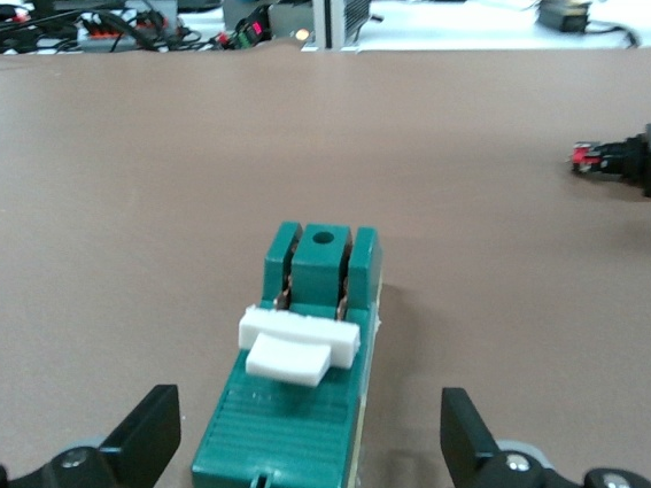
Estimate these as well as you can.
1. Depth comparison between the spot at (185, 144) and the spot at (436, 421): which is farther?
The spot at (185, 144).
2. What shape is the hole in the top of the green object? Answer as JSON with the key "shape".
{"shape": "round"}
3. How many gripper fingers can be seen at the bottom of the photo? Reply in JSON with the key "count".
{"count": 2}
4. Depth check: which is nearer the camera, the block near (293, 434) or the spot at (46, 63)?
The block near (293, 434).
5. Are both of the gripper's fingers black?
Yes, both are black.
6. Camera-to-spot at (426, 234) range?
Around 26.1 cm.
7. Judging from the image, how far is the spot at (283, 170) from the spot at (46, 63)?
Around 53.7 cm.
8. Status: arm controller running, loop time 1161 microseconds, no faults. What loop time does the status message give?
The loop time is 1161 microseconds.
